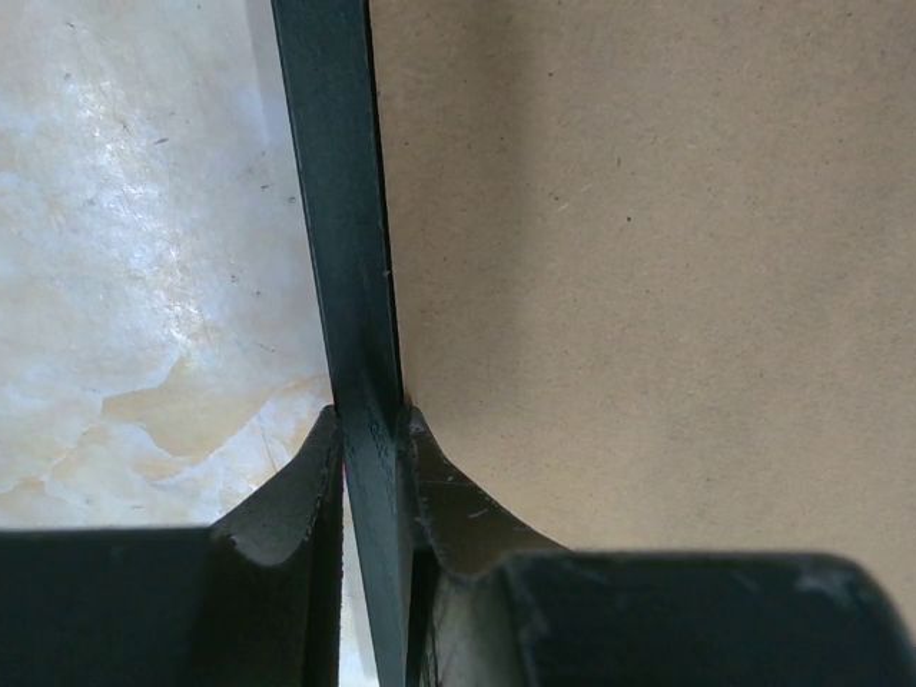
Left of the end effector or right of it, where's the brown cardboard sheet located at (677, 168)?
right
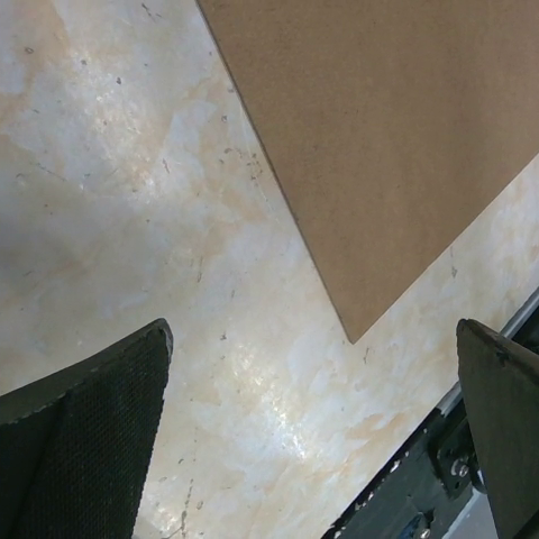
Left of the end effector or right of it, where's the brown cardboard sheet located at (410, 96)?
right
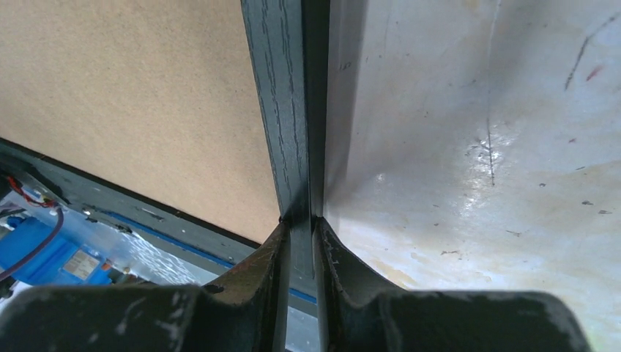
Left of the end effector or right of it, where's the brown cardboard sheet located at (128, 91)?
left
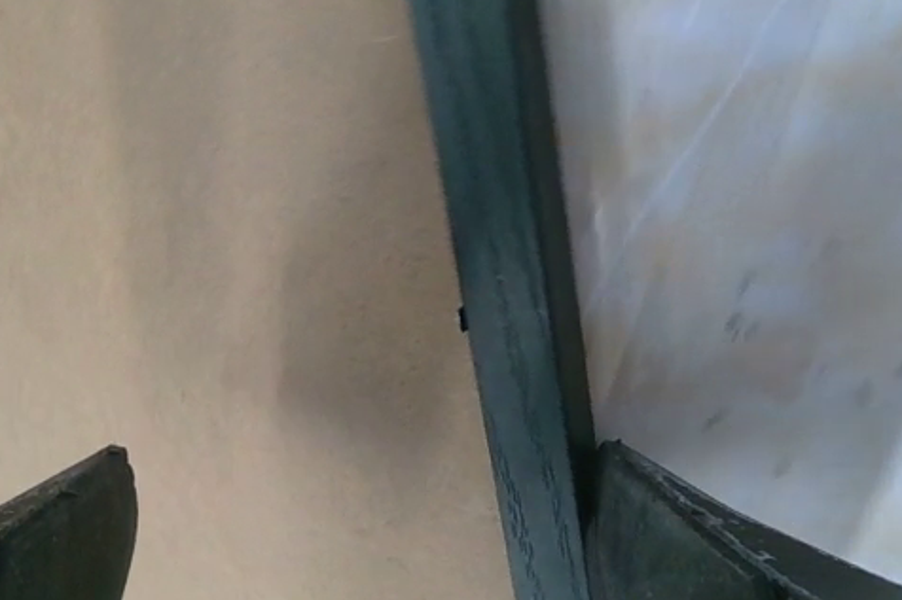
Left of the end effector or right of it, where's the brown cardboard sheet located at (12, 209)?
left
